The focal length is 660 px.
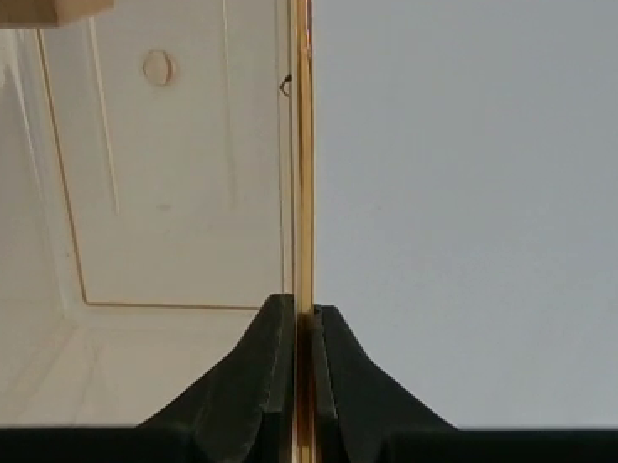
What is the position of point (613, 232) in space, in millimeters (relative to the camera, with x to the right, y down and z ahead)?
(272, 1, 587)

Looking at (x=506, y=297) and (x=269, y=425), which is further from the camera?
(x=506, y=297)

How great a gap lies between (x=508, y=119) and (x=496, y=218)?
0.288 ft

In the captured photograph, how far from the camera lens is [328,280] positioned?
585 mm

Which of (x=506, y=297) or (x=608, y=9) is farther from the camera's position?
(x=506, y=297)

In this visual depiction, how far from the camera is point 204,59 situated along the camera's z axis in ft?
0.716

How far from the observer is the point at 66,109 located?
0.736ft

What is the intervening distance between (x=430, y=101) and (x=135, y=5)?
37.9 cm

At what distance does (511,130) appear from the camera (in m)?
0.567

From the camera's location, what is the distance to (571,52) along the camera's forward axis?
553 mm

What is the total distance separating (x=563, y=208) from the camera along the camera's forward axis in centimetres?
58.3

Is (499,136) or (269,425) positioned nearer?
(269,425)

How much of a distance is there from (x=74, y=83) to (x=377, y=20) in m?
0.354

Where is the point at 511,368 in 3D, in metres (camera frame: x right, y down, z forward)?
(0.190, 0.129, 0.622)

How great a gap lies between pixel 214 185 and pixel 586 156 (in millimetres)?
435

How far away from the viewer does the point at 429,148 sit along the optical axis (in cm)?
56.3

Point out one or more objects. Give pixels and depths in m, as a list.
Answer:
- translucent amber box [182,150]: 0.231 m

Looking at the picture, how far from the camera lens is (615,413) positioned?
2.091 feet
